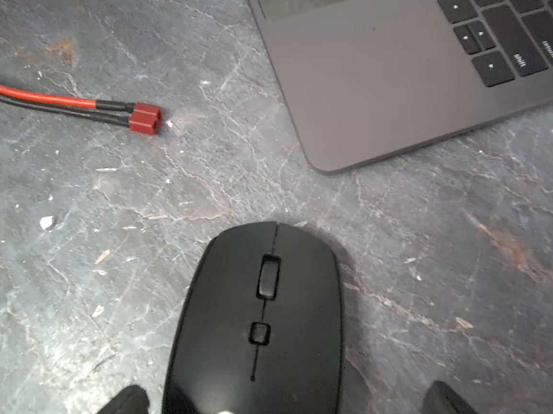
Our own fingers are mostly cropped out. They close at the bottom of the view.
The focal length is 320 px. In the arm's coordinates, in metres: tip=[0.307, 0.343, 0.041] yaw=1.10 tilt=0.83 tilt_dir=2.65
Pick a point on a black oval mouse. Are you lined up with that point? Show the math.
Black oval mouse: pixel (254, 348)
Spot straight below the gripper: (285, 409)
Gap right in the image ≈ -0.011 m
Gap up in the image ≈ 0.017 m
Image right, in the arm's axes = (cos(yaw), sin(yaw)) = (cos(1.10), sin(1.10)) = (0.454, 0.891)
Image up, in the arm's axes = (-sin(yaw), cos(yaw)) = (-0.891, 0.454)
Move = gap right × image right + gap up × image up = -0.011 × (0.454, 0.891) + 0.017 × (-0.891, 0.454) = (-0.020, -0.002) m
New position = tip + move = (0.307, 0.343) + (-0.020, -0.002) = (0.287, 0.341) m
Distance to move = √((-0.020)² + (-0.002)²) = 0.02010 m
Lined up (within 0.02 m)? 0.02010 ≥ 0.02, so no
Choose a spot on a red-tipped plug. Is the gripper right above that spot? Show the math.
Red-tipped plug: pixel (144, 119)
Spot straight below the gripper: (285, 409)
Gap right in the image ≈ -0.067 m
Gap up in the image ≈ 0.112 m
Image right, in the arm's axes = (cos(yaw), sin(yaw)) = (cos(1.10), sin(1.10)) = (0.454, 0.891)
Image up, in the arm's axes = (-sin(yaw), cos(yaw)) = (-0.891, 0.454)
Move = gap right × image right + gap up × image up = -0.067 × (0.454, 0.891) + 0.112 × (-0.891, 0.454) = (-0.130, -0.009) m
New position = tip + move = (0.307, 0.343) + (-0.130, -0.009) = (0.177, 0.334) m
Distance to move = √((-0.130)² + (-0.009)²) = 0.130 m
Lined up (within 0.02 m)? 0.130 ≥ 0.02, so no
